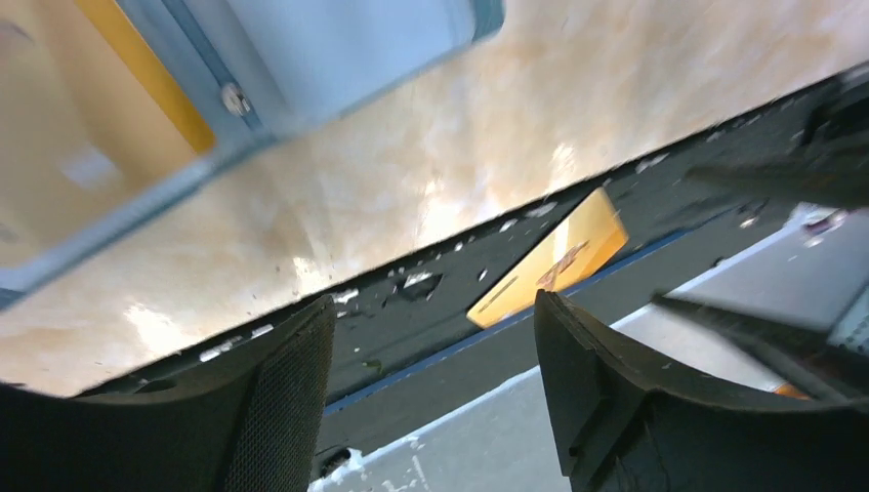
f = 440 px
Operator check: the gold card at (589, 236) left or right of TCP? Right
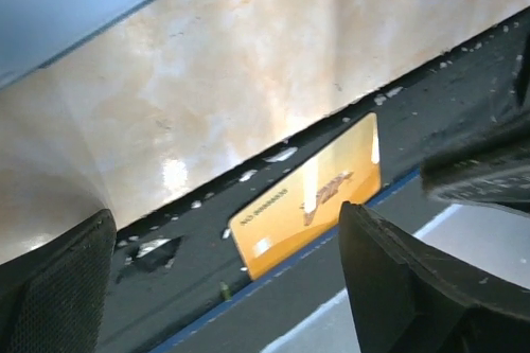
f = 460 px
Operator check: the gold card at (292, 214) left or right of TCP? Right
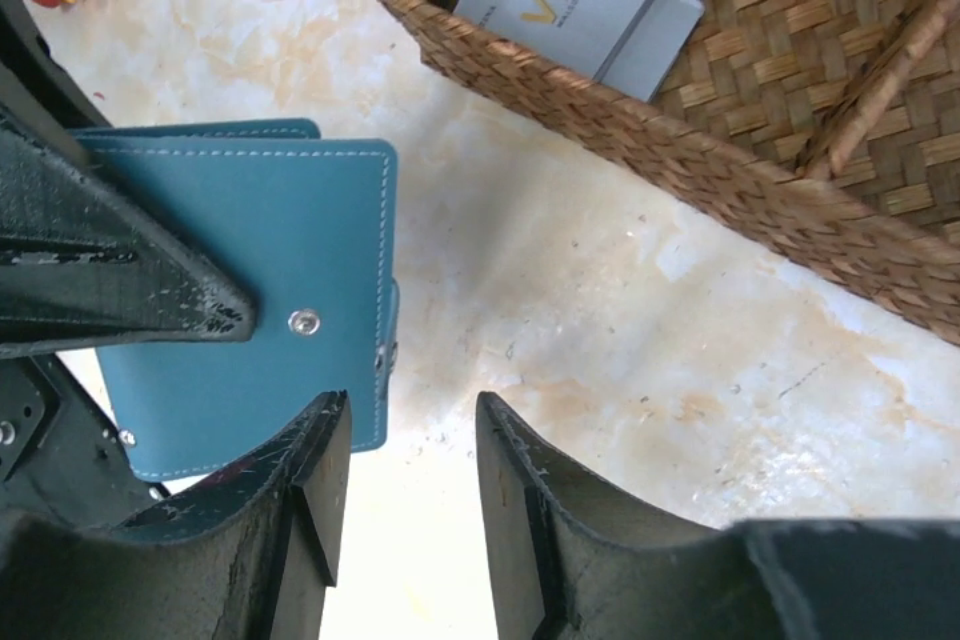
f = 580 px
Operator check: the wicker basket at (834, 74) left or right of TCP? Right
